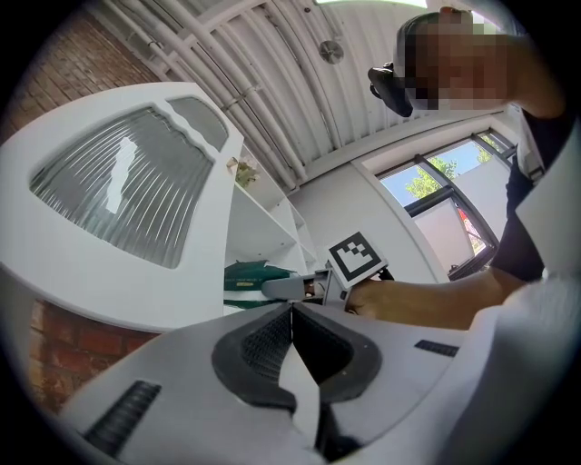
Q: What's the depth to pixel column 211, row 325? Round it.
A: ~6 centimetres
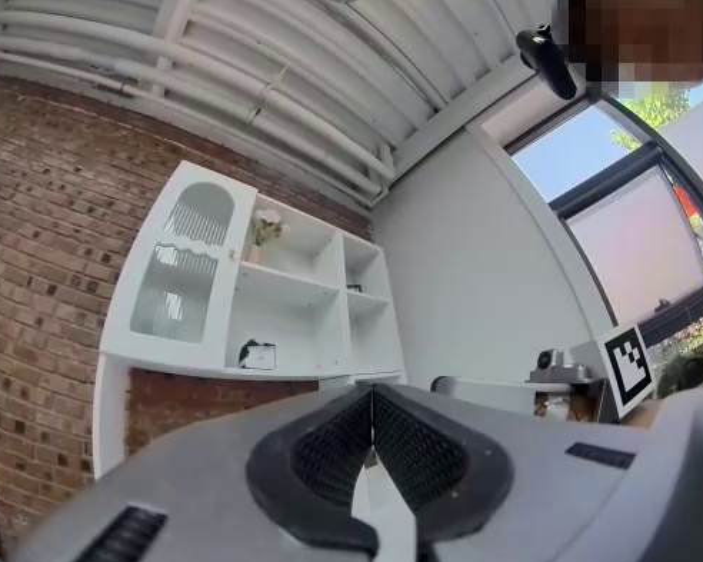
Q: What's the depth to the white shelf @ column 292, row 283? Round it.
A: ~81 centimetres
